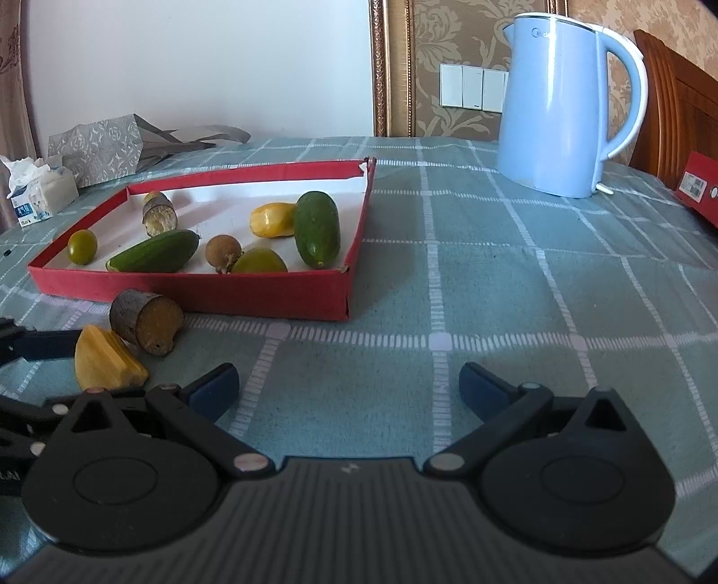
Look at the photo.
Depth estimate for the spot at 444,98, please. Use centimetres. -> 57.0
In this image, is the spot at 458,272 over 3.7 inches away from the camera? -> yep
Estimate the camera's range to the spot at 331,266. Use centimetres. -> 22.8
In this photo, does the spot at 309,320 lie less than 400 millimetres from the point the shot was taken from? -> yep
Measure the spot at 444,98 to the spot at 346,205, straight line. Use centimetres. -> 43.8
